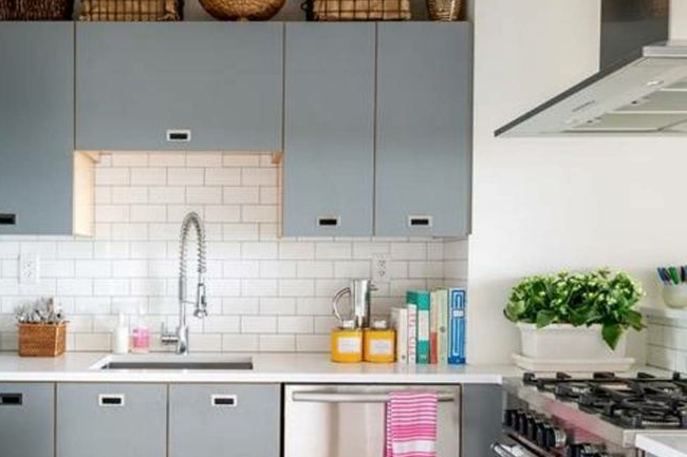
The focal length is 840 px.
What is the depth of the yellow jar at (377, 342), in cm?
341.0
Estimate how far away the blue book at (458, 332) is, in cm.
334.4
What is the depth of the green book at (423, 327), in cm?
342.2
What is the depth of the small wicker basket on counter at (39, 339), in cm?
342.0
